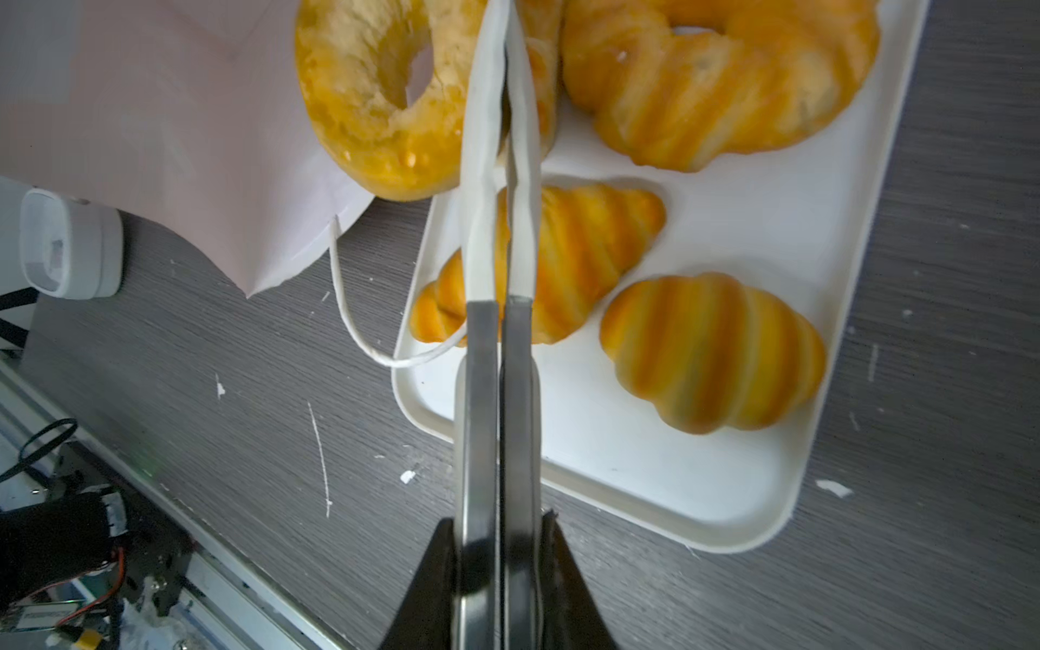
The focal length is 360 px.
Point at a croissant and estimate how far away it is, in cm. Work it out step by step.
Position in the image: (713, 350)
Opposite edges: (707, 273), (719, 426)
Size in pixels = √((719 - 707)² + (426 - 273)²) = 153 px
Real size ≈ 6.1 cm
Distance = focal length × real size / size in pixels = 360 × 6.1 / 153 = 14.4 cm
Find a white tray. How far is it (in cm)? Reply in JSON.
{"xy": [771, 218], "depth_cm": 18.1}
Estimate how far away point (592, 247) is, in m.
0.175
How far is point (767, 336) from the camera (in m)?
0.142
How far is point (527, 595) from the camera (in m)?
0.072
